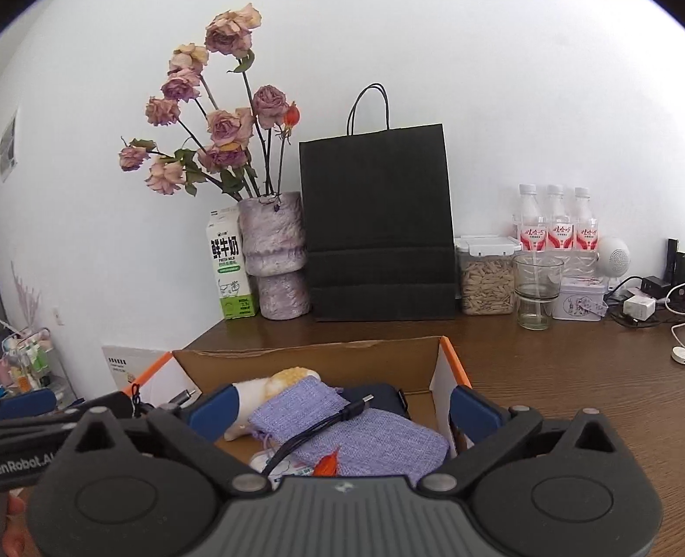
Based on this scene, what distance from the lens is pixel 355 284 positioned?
567 millimetres

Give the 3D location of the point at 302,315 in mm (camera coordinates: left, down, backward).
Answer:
(80, 74, -641)

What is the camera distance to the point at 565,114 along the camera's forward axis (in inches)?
18.83

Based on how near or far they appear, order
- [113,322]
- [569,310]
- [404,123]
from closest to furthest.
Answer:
[569,310] → [404,123] → [113,322]

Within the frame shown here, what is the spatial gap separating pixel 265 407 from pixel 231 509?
20.1cm

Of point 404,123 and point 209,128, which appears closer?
point 209,128

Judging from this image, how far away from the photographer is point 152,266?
2.730 feet

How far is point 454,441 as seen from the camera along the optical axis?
0.229 m

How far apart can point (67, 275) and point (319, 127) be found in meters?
1.184

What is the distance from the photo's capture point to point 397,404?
280 millimetres

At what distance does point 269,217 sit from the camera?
568mm

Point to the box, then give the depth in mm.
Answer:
[450,370], 276 mm

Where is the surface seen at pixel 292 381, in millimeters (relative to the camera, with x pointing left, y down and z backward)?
(47, 96, -291)

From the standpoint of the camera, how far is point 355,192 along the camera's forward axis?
0.536 metres

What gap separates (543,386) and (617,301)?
0.356 metres

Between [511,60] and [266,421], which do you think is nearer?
[266,421]

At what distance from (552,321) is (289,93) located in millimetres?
679

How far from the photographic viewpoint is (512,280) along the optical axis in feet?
1.639
